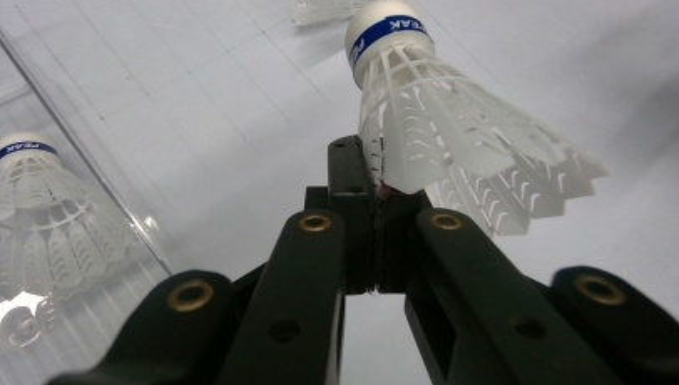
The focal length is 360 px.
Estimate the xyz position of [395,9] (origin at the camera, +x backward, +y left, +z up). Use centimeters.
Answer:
(-13.7, -2.1, 7.0)

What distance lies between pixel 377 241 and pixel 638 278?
381mm

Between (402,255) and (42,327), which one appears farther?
(42,327)

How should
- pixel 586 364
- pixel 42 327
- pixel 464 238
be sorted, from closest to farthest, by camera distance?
pixel 586 364
pixel 464 238
pixel 42 327

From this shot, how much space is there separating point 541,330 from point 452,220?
3.2 cm

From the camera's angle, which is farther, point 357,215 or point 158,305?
point 357,215

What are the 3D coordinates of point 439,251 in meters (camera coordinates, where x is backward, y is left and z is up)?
(-0.068, -0.019, -0.011)

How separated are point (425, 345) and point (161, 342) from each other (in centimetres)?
5.3

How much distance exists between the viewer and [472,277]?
0.203 ft

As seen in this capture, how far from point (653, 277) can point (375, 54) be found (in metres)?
0.383

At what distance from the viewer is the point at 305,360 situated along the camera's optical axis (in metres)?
0.048

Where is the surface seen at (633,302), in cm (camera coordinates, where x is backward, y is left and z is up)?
(-5.9, -4.8, -1.8)

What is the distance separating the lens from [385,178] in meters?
0.092

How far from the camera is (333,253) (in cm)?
6.9

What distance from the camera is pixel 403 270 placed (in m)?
0.090

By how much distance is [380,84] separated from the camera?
118mm

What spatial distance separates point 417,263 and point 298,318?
0.115 feet

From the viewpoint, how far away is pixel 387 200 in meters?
0.089

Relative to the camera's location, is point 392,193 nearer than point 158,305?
No

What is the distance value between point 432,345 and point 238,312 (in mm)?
40

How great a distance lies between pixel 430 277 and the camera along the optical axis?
71 mm

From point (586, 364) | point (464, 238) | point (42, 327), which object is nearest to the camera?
point (586, 364)

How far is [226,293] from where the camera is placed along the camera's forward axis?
61 mm
